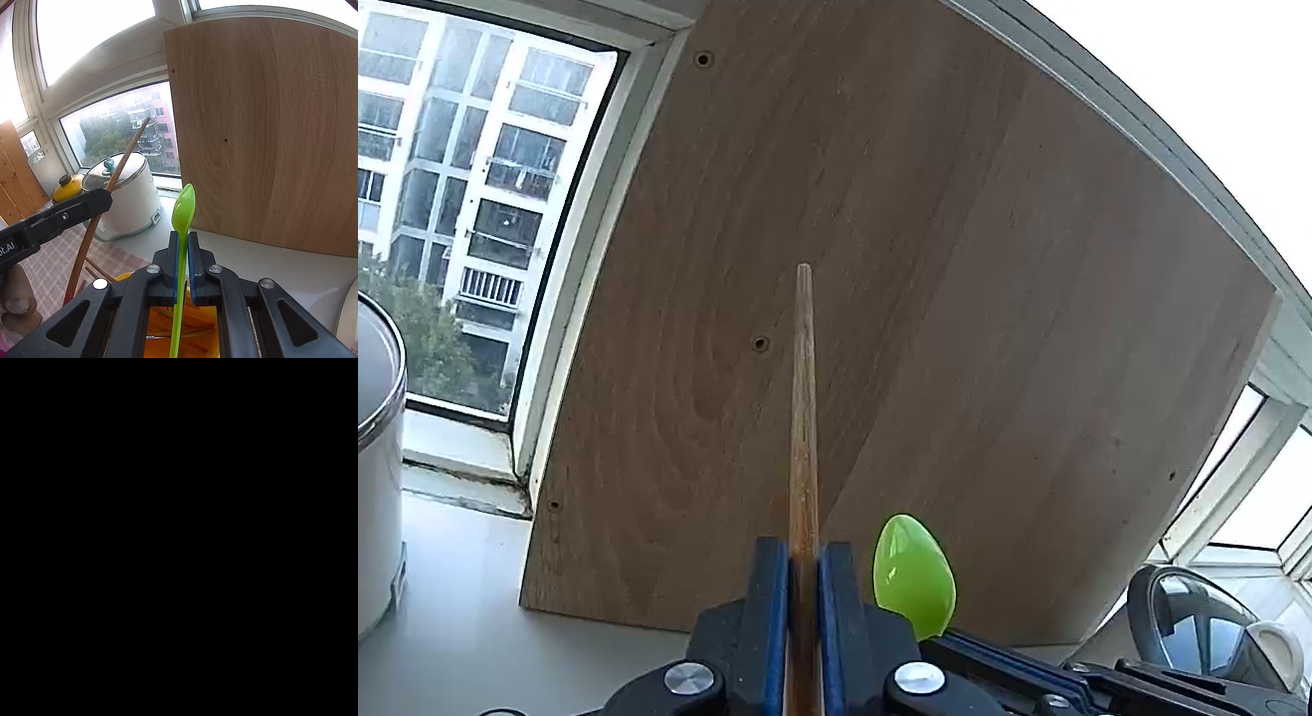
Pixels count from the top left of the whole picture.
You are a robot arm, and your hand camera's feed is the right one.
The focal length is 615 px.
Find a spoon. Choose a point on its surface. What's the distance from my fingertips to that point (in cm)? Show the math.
Where the fingertips would meet: at (796, 563), depth: about 13.1 cm
Spoon: at (915, 576), depth: about 17.8 cm
Forward = object depth - fingertip depth = 17.8 - 13.1 = 4.7 cm
Right of the fingertips: about 3.6 cm
Down from the fingertips: about 1.8 cm
Total distance = sqrt(forward^2 + right^2 + down^2) = sqrt(4.7^2 + 3.6^2 + 1.8^2) = 6.2 cm
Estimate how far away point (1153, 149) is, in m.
0.422
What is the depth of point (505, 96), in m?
0.314
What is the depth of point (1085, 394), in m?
0.406
